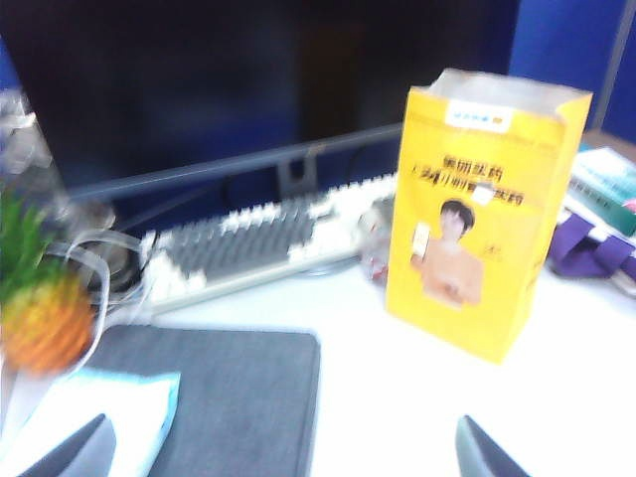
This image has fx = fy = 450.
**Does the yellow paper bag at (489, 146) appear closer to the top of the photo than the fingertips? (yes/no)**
Yes

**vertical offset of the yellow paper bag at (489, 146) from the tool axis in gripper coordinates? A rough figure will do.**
Down by 4 centimetres

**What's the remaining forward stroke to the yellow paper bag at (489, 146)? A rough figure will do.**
33 centimetres

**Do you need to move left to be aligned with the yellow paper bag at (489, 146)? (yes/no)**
No

